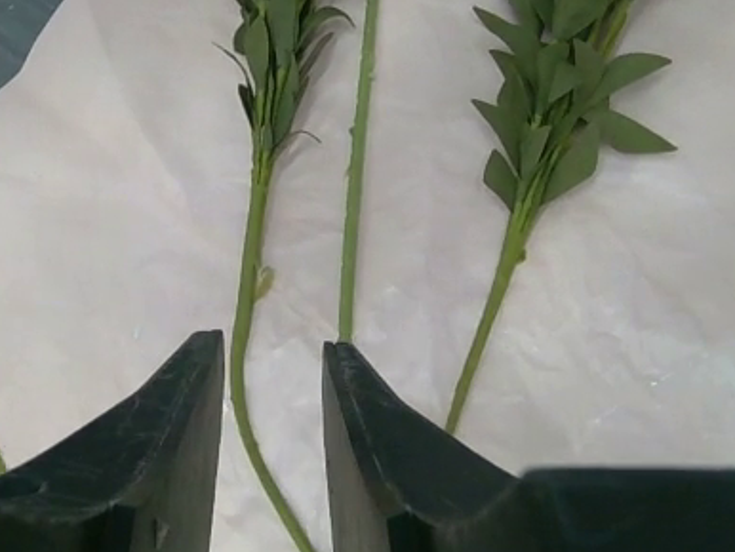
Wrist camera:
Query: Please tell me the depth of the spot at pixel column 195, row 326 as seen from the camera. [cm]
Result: 32.2
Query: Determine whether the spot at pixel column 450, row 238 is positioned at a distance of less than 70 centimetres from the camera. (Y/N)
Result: Y
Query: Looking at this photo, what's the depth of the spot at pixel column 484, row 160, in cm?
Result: 32.0
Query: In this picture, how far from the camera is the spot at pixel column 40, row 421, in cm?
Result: 32.2
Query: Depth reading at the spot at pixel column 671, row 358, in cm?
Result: 28.6
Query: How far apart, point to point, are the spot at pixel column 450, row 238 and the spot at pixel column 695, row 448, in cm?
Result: 11.8
